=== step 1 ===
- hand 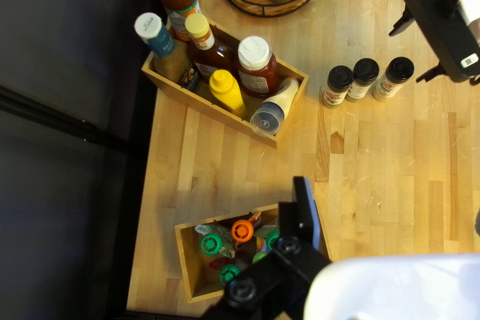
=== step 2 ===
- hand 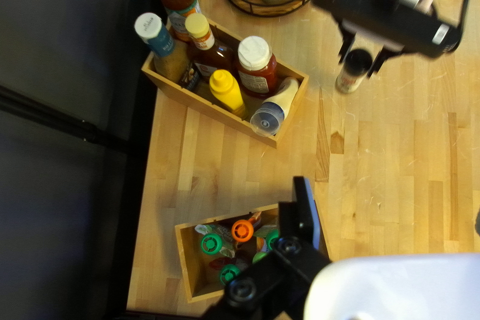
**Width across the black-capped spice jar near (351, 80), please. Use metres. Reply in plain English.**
The width of the black-capped spice jar near (351, 80) is 0.042 metres.

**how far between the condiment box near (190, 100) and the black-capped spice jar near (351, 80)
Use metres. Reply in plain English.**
Going straight from the condiment box near (190, 100) to the black-capped spice jar near (351, 80) covers 0.302 metres.

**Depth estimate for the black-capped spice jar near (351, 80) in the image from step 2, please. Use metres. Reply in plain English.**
The black-capped spice jar near (351, 80) in the image from step 2 is at a depth of 0.548 metres.

